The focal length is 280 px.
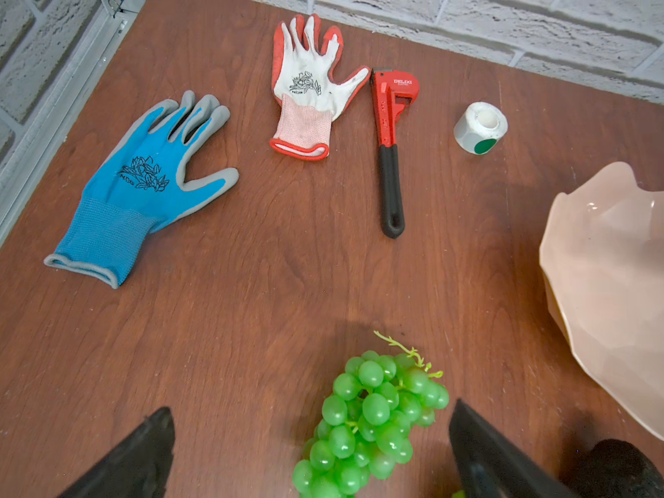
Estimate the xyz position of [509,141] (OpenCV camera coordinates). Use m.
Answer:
(0.235, -0.134, 0.397)

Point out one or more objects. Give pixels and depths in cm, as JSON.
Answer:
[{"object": "small white tape roll", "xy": [480, 127], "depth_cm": 35.7}, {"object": "red wrench", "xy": [390, 142], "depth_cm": 34.6}, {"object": "blue glove", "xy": [147, 184], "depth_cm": 27.6}]

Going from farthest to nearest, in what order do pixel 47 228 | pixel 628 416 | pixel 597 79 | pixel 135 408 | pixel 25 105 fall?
pixel 597 79 > pixel 25 105 > pixel 628 416 > pixel 47 228 > pixel 135 408

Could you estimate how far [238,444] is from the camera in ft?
0.73

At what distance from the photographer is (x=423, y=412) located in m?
0.22

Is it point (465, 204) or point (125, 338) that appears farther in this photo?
point (465, 204)

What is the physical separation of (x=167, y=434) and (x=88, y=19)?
56.1 centimetres

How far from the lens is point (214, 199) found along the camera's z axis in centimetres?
29.4

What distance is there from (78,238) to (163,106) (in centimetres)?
15.4

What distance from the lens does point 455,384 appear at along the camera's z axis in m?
0.27

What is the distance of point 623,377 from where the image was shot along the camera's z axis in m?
0.28

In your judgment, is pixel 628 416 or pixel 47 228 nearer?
pixel 47 228

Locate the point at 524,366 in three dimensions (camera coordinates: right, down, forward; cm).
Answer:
(19.0, 11.0, 28.8)

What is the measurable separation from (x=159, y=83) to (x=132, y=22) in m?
0.15

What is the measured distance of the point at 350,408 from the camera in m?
0.21

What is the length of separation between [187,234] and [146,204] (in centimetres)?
4.7

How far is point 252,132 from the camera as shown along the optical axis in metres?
0.33

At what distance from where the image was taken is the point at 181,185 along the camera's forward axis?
0.28 meters
